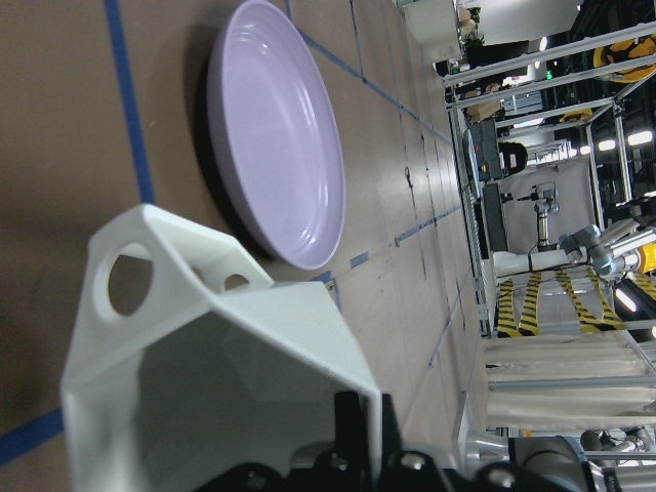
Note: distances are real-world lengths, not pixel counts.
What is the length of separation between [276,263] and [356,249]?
20.2 cm

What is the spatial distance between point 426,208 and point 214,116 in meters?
0.827

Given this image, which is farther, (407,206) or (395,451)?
(407,206)

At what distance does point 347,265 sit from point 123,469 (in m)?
0.377

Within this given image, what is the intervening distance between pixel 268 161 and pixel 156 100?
0.113m

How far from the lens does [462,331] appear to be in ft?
4.411

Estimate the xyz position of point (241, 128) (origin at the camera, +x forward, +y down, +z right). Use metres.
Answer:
(0.328, -0.081, -0.063)

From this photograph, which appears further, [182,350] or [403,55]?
[403,55]

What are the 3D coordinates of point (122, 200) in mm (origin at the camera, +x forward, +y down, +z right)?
(227, -21, -101)

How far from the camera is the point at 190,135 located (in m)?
0.282

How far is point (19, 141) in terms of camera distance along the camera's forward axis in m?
0.182

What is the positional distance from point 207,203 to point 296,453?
189 millimetres

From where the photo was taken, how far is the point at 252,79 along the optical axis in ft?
1.162

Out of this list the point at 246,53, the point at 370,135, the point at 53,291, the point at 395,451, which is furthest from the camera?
the point at 370,135

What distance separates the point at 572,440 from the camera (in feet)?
3.214

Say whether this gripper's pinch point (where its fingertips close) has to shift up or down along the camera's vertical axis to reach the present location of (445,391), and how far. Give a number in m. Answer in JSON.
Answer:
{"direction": "down", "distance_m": 0.237}

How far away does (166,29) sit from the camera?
10.79 inches

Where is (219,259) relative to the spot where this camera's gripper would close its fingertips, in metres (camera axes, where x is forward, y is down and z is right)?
(0.064, -0.052, -0.065)

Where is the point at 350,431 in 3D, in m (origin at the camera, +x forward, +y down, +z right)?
(0.130, 0.051, 0.005)

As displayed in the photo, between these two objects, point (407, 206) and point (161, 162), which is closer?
point (161, 162)

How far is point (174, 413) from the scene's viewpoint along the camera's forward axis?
0.167 metres

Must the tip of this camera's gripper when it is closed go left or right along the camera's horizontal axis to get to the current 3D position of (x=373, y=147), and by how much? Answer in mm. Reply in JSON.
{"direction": "right", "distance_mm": 48}

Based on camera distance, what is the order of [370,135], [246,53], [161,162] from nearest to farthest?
[161,162] < [246,53] < [370,135]

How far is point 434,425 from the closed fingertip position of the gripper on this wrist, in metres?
0.722

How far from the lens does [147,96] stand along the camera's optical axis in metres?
0.252

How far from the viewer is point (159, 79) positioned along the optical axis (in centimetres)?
26.3

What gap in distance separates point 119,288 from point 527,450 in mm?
1011
